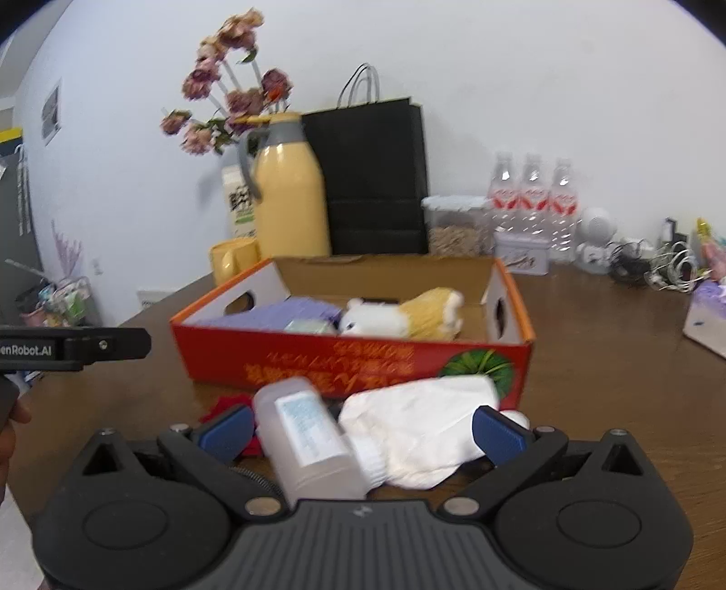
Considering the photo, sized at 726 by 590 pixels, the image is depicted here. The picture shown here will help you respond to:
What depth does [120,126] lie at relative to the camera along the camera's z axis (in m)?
0.882

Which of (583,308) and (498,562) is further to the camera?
(583,308)

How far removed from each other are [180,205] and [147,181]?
217 mm

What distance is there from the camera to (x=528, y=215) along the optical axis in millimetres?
585

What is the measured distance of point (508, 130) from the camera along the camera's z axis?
56.2 centimetres

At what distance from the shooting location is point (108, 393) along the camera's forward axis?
315 millimetres

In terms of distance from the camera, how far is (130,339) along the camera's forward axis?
6.43 inches

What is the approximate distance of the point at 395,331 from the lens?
311mm

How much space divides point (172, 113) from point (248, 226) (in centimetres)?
37.3

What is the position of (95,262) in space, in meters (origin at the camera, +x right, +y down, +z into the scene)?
(-1.375, -0.335, 1.295)

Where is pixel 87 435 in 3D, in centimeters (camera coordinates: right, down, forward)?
(-28.6, 11.1, 24.8)

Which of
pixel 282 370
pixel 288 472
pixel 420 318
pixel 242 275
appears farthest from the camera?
pixel 242 275

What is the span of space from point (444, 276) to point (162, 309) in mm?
490

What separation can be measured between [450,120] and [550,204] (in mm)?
269

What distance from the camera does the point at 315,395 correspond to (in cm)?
20.2

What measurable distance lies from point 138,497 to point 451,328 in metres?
0.294

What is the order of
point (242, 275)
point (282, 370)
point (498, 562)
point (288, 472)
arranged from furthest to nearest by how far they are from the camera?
point (242, 275) → point (282, 370) → point (288, 472) → point (498, 562)

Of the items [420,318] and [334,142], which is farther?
[334,142]

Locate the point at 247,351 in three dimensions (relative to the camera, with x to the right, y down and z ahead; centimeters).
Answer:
(-10.1, 2.0, 28.2)

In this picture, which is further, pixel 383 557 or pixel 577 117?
pixel 577 117

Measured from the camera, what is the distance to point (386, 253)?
664 mm

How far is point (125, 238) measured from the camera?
1.122 metres

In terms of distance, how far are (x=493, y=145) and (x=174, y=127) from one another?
732 mm
